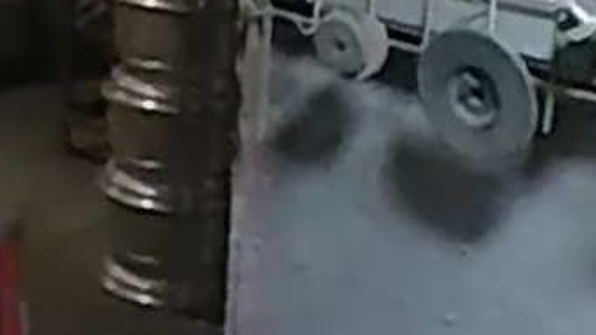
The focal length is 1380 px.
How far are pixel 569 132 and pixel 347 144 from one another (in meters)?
0.199

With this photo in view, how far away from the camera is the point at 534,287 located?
38.65 inches

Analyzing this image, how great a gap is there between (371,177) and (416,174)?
0.120 feet

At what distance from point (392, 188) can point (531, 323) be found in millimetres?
138

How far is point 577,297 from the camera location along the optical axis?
963mm

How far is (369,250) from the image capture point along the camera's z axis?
3.459 feet

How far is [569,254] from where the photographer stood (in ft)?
3.119

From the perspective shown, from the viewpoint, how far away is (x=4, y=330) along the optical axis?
153.9 cm

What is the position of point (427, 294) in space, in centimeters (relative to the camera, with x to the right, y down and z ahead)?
(9.6, 9.4, 104.0)

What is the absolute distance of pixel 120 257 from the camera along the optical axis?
9.643 feet

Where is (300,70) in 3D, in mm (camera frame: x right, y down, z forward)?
(2, -75, 1067)

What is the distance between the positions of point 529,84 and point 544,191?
95mm

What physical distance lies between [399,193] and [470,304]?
9.5cm

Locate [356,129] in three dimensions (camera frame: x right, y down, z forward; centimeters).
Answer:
(4.5, -3.0, 108.2)

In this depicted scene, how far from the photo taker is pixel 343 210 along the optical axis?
1.056 m

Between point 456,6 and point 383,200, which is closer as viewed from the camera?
point 456,6

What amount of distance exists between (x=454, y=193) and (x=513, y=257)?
6.1cm

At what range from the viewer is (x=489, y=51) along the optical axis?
0.913 meters

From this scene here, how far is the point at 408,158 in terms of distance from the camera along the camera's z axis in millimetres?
1014
